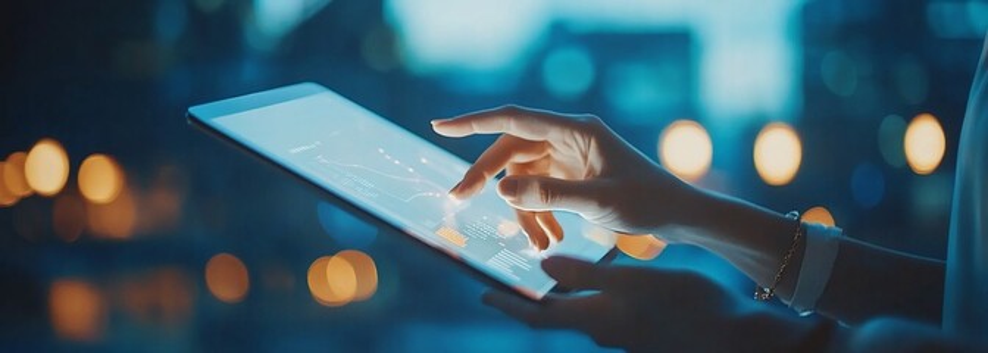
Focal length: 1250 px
Based on the photo, the length of the tablet at pixel x=394, y=180 is estimated at 23.5 cm.
Measured point to point, the beaded bracelet at pixel x=785, y=259 and the tablet at pixel x=394, y=180 are 21.7 cm apart.
